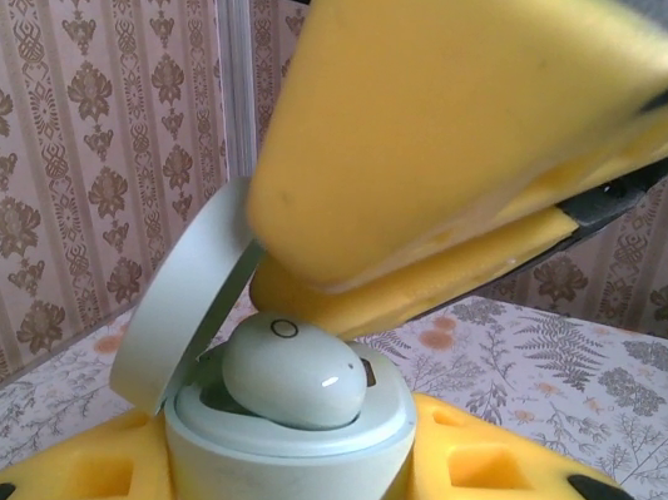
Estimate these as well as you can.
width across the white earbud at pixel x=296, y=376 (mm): 20
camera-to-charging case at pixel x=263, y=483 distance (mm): 59
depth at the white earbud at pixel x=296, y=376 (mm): 63
